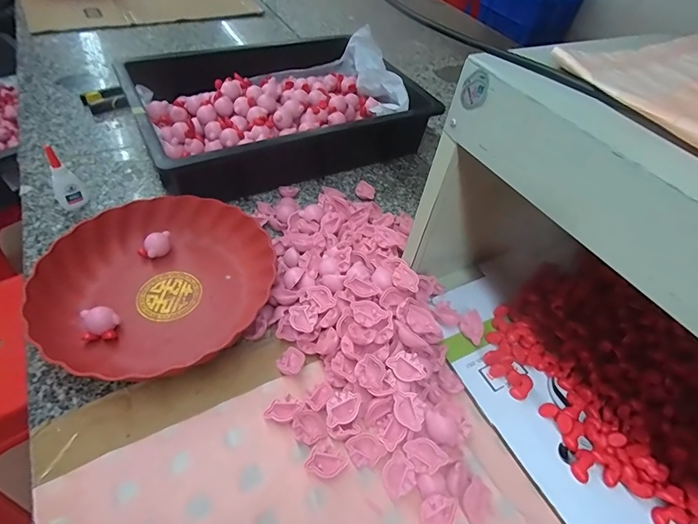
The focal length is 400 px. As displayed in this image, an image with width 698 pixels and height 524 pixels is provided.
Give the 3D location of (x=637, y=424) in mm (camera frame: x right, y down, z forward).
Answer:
(273, 154, 382)

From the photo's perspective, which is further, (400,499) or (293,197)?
(293,197)

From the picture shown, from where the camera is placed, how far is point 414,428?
36.7 cm

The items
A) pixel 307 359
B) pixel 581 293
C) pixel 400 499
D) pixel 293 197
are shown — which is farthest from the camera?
pixel 293 197

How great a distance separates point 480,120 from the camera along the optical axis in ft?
0.996

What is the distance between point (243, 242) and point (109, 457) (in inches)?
10.10

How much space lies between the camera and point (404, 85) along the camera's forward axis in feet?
2.123

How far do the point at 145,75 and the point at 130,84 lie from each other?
71mm

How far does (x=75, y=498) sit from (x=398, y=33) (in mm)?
1098

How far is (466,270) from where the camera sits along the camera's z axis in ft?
1.704

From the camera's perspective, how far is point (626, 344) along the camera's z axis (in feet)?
1.437

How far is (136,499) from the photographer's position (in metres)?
0.325

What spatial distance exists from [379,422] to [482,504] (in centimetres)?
10.9

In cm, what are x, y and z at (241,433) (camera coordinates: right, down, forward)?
(-9.7, 15.5, 36.5)

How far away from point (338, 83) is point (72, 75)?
0.509m

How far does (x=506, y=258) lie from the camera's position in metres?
0.529

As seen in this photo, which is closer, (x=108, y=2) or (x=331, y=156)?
(x=331, y=156)

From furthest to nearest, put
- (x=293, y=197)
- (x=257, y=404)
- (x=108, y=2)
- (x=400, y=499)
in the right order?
(x=108, y=2) → (x=293, y=197) → (x=257, y=404) → (x=400, y=499)

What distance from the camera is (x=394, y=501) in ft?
1.115

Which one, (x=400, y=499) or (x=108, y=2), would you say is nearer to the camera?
(x=400, y=499)

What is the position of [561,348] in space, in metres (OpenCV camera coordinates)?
(0.234, 0.095, 0.443)

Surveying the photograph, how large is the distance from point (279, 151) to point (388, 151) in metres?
0.206

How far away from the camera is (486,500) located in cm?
34.7
